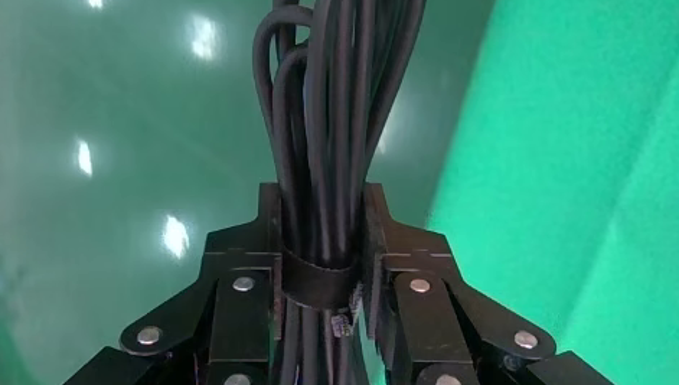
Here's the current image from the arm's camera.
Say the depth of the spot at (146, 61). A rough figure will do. Approximately 66cm.
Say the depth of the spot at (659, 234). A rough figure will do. Approximately 36cm.
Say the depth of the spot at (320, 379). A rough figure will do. Approximately 16cm.
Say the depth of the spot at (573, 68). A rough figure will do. Approximately 38cm.
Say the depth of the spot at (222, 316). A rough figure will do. Approximately 11cm.
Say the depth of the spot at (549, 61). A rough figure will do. Approximately 38cm.
